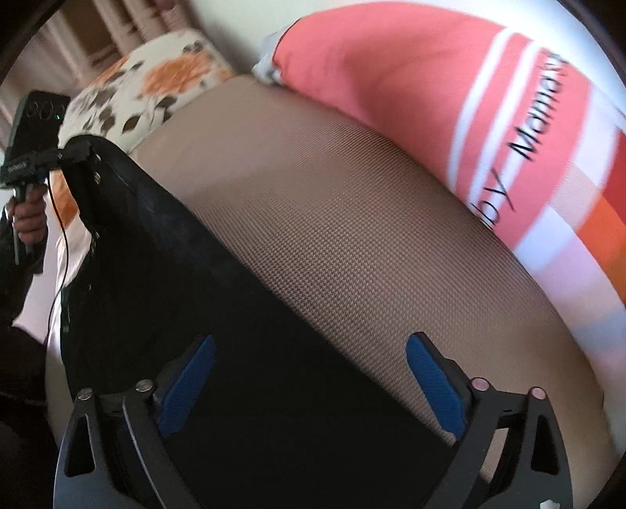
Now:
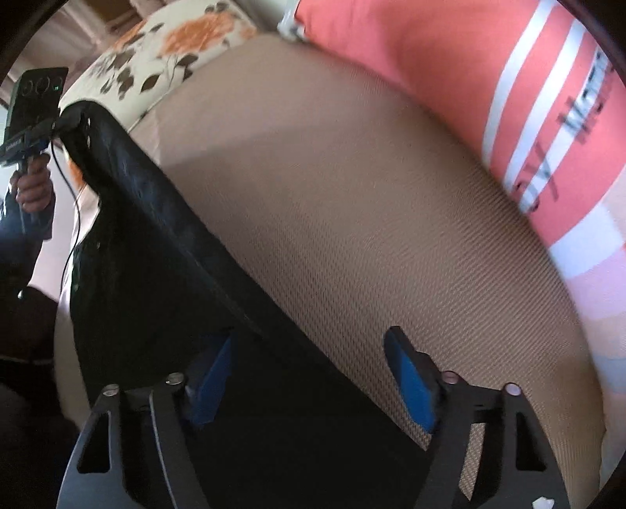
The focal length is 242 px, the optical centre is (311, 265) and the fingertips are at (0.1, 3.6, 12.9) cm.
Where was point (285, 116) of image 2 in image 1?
[268, 157]
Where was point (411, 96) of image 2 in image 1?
[381, 134]
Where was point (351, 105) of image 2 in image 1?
[327, 144]
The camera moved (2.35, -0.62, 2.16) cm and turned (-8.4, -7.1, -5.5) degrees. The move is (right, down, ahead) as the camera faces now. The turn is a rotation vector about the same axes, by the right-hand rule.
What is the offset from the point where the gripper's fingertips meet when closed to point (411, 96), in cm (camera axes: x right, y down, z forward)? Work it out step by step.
Match in image 1: (381, 134)
Lens distortion: too large to triangulate
Estimated depth: about 16.0 cm
Right of the camera: about 8.7 cm
Down from the camera: about -14.9 cm
From the fingertips = (right, down, depth) - fingertips = (8.7, -14.9, 16.0) - (0.1, 3.6, 12.9) = (8.6, -18.5, 3.1) cm
Would closing now pinch that exact spot? no
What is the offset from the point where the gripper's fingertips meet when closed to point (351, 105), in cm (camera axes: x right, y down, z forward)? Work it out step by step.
Match in image 1: (327, 144)
Lens distortion: too large to triangulate
Estimated depth: about 18.5 cm
Right of the camera: about 3.7 cm
Down from the camera: about -14.7 cm
From the fingertips = (right, down, depth) - fingertips = (3.7, -14.7, 18.5) - (0.1, 3.6, 12.9) = (3.6, -18.3, 5.6) cm
Would closing now pinch that exact spot? no
